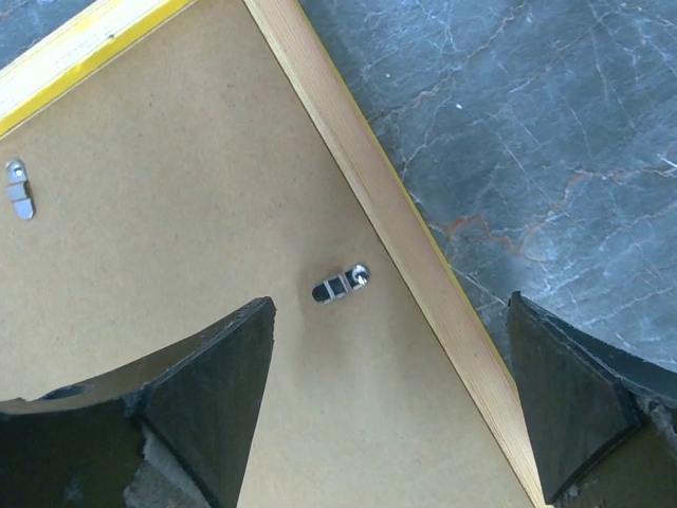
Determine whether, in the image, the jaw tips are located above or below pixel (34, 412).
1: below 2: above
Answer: 2
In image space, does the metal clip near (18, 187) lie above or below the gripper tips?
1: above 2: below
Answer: 1
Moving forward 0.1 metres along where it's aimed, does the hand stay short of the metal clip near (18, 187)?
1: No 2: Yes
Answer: 1
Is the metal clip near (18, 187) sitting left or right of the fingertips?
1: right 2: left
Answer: 2
